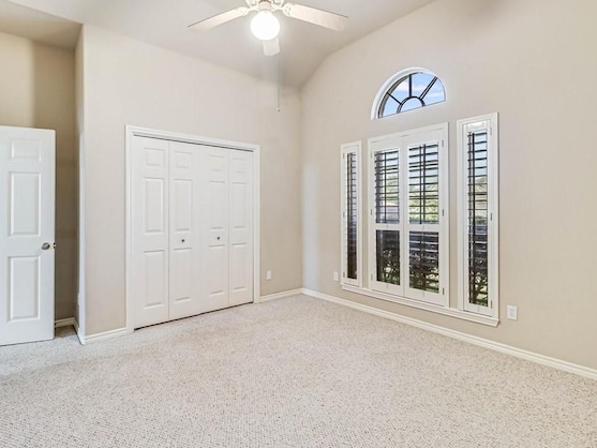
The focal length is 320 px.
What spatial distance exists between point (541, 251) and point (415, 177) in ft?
4.33

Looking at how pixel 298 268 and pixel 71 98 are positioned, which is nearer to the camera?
pixel 71 98

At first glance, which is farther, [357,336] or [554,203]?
[357,336]

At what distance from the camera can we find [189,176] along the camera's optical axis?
12.5ft

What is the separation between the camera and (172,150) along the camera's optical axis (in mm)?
3666

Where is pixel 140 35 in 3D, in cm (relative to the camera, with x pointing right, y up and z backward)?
(-165, 196, -331)

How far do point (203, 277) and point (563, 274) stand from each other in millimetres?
3544

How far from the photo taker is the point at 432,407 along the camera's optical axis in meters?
2.10

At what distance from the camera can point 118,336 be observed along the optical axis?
323 centimetres

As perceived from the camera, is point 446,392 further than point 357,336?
No

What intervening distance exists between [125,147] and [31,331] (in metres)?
2.03

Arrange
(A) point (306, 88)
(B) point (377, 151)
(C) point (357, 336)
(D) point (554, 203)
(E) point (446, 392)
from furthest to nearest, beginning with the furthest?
(A) point (306, 88) > (B) point (377, 151) > (C) point (357, 336) > (D) point (554, 203) > (E) point (446, 392)

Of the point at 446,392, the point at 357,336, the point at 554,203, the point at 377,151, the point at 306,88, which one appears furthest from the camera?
the point at 306,88

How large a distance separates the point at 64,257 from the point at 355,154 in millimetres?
3651

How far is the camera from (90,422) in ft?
6.15

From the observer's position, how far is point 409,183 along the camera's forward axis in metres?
3.62

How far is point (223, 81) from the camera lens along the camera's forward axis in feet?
13.4

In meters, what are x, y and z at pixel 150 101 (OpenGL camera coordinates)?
(-1.61, 1.34, -3.46)

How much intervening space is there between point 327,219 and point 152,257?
2340 millimetres

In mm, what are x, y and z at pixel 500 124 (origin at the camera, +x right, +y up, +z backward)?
(1779, 879, -2937)

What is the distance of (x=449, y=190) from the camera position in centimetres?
328

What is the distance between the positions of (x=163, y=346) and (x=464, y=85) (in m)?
3.79

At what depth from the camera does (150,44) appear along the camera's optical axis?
11.2 feet
